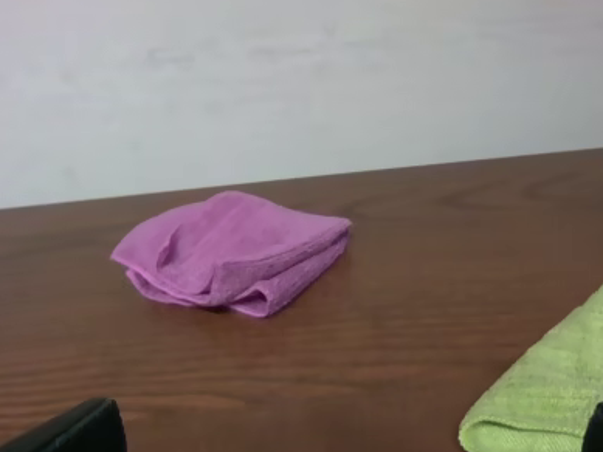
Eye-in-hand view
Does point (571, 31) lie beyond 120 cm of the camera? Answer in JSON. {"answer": false}
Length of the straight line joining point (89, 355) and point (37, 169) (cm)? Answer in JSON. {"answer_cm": 35.3}
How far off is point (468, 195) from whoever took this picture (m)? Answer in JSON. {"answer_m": 0.545}
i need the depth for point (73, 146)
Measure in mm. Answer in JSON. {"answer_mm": 640}
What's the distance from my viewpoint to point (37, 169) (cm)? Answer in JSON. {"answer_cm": 64.9}
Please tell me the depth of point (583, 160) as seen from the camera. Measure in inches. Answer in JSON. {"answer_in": 23.5}
